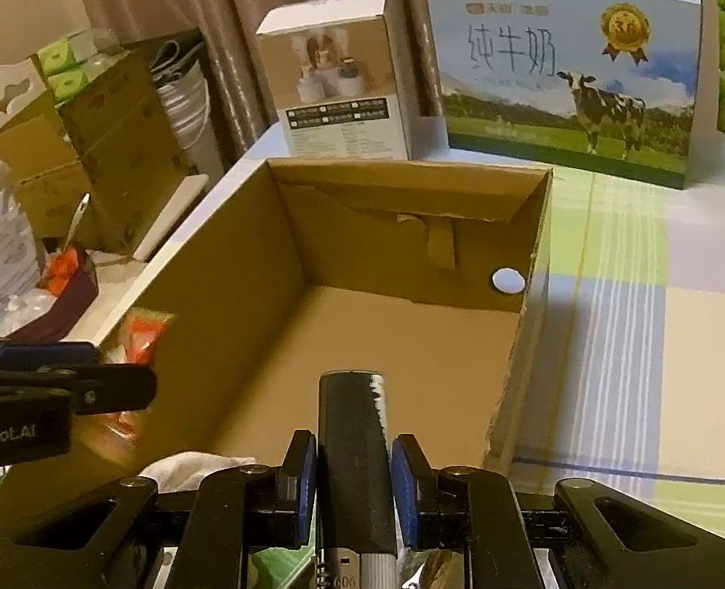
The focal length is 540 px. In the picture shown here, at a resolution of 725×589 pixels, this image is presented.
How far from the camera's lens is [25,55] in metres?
1.450

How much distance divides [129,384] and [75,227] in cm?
103.6

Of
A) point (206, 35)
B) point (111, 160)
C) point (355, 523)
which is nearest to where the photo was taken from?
point (355, 523)

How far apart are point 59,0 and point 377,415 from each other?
6.687ft

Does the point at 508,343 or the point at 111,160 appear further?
the point at 111,160

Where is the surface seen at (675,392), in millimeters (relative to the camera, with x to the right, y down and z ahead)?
(219, 66, 331)

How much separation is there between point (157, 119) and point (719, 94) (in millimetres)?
1272

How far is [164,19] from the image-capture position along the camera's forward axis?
1556 mm

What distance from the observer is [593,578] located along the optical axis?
0.207 ft

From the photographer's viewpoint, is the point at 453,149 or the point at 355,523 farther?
the point at 453,149

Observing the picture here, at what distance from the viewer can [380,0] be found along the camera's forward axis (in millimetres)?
507

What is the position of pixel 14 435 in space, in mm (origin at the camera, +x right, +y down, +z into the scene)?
(-96, 38, 125)

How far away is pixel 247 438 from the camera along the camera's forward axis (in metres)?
0.374

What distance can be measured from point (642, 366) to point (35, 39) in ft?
6.420

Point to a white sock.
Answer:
(194, 462)

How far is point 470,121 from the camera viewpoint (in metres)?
0.575

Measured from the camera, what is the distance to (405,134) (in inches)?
22.52

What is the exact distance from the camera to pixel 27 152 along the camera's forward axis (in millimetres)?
1013
